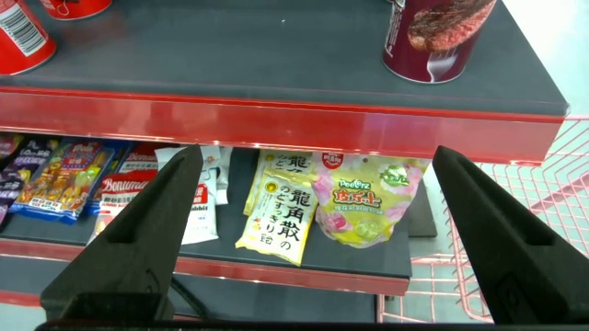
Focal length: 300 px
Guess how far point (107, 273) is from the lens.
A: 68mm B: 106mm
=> A
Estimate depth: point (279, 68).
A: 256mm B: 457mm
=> A
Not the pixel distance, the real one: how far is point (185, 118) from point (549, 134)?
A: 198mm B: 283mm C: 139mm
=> B
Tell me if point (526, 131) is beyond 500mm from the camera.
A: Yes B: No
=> B
